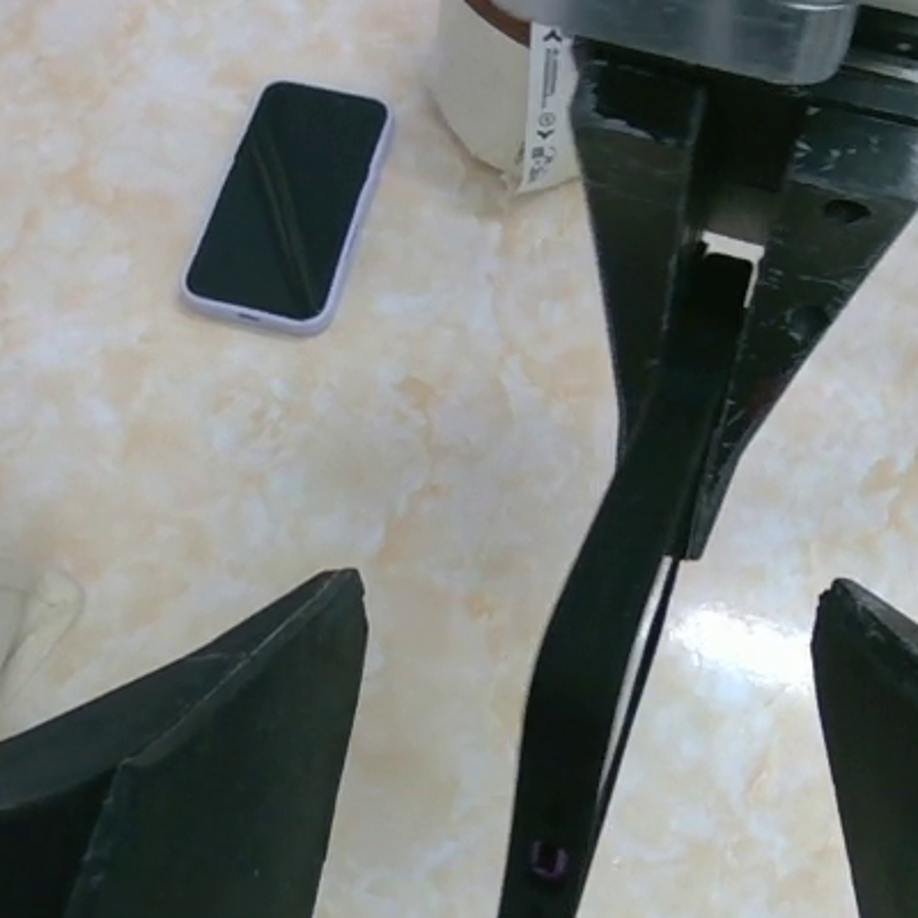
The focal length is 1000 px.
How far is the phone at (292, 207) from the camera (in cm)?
52.9
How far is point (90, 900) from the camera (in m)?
0.070
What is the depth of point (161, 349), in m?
0.485
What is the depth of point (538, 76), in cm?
46.6
